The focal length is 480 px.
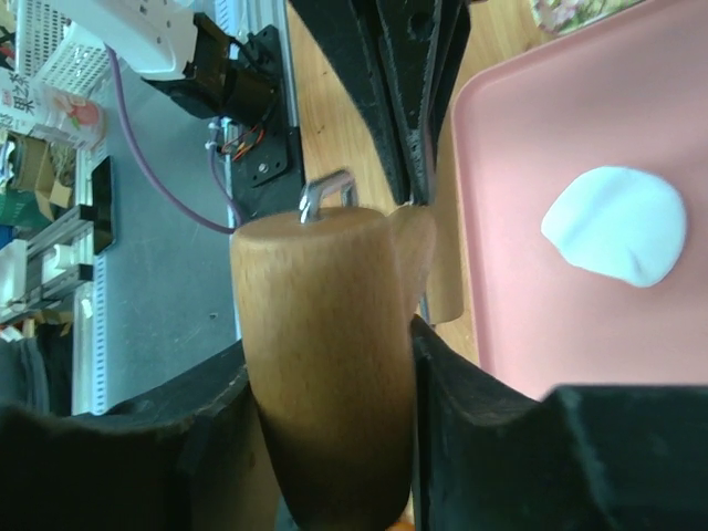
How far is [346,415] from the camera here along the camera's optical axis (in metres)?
0.083

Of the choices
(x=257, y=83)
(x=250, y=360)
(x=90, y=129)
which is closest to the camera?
(x=250, y=360)

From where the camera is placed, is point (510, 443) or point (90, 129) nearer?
point (510, 443)

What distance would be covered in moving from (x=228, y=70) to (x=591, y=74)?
0.357m

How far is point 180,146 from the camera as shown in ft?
2.284

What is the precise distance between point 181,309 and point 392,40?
57.2 centimetres

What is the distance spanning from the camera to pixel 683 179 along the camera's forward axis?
30.0 centimetres

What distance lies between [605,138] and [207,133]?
0.507 meters

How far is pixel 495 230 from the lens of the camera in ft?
1.240

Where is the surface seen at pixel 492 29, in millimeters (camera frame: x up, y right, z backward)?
(202, 119, -400)

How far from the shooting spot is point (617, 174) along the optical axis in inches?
12.65

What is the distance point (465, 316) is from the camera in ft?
1.272

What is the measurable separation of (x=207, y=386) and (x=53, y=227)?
97.9cm

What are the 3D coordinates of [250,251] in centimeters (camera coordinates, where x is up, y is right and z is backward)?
(0.2, -1.7, -8.1)

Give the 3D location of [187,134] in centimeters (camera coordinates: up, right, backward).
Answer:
(18.9, -24.0, -68.8)

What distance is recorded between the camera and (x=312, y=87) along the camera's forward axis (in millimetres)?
536

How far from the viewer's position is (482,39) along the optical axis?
405mm

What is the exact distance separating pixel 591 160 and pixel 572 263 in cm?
7.6

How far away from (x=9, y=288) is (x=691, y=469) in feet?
3.808

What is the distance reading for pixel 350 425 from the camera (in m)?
0.084

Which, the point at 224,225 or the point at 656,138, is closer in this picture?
the point at 656,138

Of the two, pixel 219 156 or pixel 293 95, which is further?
pixel 219 156

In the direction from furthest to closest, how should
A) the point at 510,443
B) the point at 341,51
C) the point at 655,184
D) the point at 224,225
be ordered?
the point at 224,225 > the point at 655,184 > the point at 341,51 > the point at 510,443
